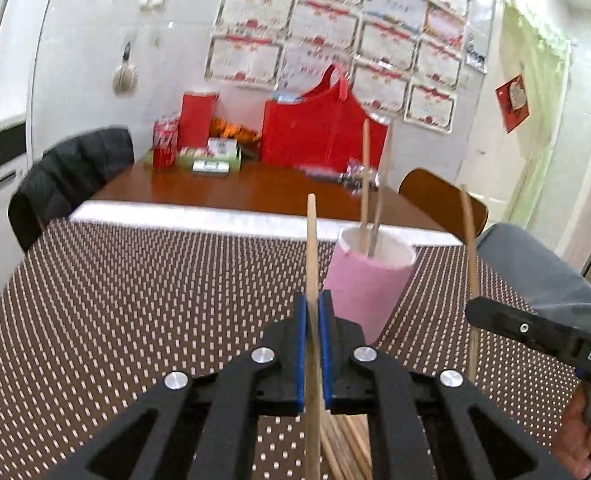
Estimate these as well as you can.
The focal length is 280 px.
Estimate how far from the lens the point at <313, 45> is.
Somewhere near 84.7 centimeters.

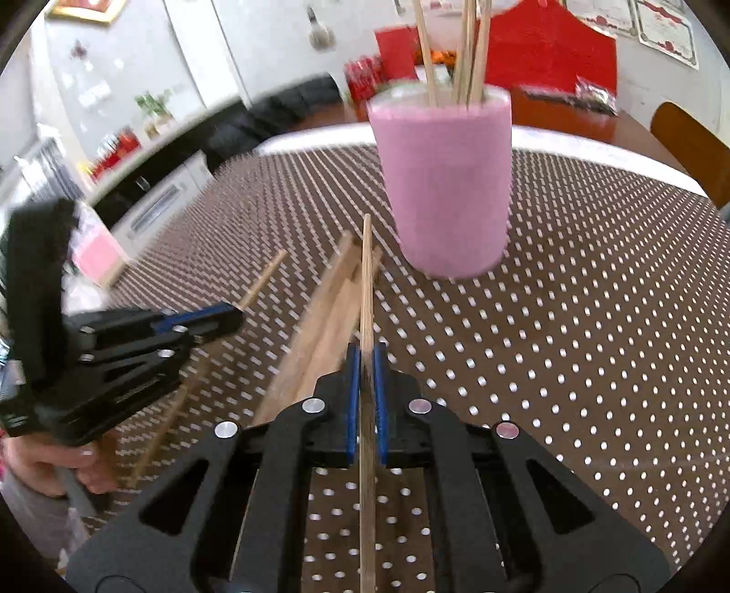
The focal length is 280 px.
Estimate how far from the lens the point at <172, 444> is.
Somewhere near 13.9 centimeters.

